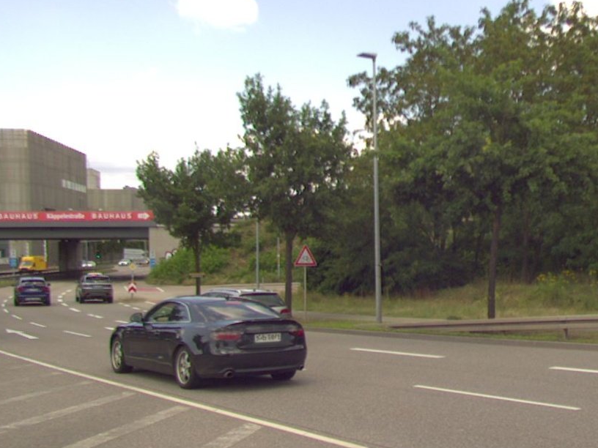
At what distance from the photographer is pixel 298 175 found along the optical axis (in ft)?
90.4

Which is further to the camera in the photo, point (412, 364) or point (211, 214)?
point (211, 214)

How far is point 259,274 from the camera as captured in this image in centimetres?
7599

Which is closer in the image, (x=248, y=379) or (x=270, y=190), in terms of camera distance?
(x=248, y=379)

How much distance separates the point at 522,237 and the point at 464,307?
8598mm

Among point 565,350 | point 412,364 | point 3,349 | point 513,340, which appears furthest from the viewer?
point 3,349

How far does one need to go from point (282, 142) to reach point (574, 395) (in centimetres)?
2020

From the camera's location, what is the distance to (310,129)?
1076 inches

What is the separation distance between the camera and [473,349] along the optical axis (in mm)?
16471

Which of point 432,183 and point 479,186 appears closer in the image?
point 479,186

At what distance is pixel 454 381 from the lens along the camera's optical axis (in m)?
11.1

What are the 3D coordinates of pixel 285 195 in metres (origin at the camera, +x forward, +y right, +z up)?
(27.27, -0.41, 1.02)

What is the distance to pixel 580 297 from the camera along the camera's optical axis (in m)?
27.8

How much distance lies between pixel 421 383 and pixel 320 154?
17.2m

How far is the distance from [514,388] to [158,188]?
28690 millimetres

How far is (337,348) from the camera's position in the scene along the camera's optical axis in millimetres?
9434

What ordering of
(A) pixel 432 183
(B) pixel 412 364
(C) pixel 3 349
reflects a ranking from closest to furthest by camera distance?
(B) pixel 412 364, (C) pixel 3 349, (A) pixel 432 183

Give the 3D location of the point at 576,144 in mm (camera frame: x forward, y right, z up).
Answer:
(18200, 7151, 2025)

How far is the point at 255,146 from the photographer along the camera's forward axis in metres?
28.4

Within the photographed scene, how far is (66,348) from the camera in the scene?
62.7 feet

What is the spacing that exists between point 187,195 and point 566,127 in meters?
21.1

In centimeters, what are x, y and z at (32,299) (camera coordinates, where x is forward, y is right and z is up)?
(4353, -1459, -421)

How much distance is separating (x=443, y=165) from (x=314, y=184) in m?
9.16
